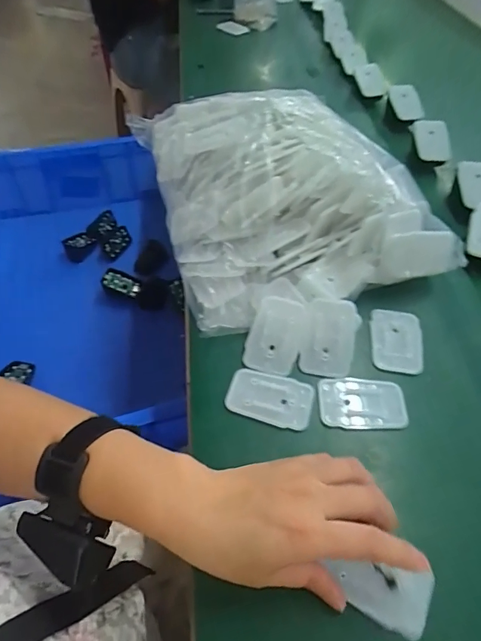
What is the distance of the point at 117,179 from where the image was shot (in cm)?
85.5

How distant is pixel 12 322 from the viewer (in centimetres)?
82.3

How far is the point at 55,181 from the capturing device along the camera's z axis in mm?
806

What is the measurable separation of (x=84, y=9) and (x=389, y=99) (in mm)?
2180

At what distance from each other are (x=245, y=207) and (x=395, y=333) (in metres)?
0.184

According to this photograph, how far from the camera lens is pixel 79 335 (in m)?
0.848

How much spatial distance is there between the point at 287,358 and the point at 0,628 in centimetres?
26.8

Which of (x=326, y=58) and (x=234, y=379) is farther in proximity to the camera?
(x=326, y=58)

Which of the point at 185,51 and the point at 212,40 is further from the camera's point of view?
the point at 185,51

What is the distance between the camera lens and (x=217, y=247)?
0.420 meters

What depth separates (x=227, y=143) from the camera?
42.4 centimetres

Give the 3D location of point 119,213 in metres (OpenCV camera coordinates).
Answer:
(-0.272, -0.239, 0.918)

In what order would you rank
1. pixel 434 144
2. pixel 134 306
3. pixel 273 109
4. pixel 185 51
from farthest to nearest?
pixel 185 51, pixel 134 306, pixel 434 144, pixel 273 109

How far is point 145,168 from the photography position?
33.19 inches

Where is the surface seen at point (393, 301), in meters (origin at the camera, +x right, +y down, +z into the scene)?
(0.151, -0.019, 0.403)

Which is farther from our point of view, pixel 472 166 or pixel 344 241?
pixel 472 166

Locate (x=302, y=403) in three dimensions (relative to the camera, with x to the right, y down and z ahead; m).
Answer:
(0.052, 0.069, 0.339)

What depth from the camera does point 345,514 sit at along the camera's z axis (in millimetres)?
239

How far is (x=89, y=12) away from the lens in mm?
2099

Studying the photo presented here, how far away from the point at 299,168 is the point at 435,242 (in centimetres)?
14.5

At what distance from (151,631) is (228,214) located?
37.3 centimetres

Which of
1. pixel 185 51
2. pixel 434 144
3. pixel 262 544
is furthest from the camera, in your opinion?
pixel 185 51

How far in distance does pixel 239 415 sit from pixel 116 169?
68.1cm
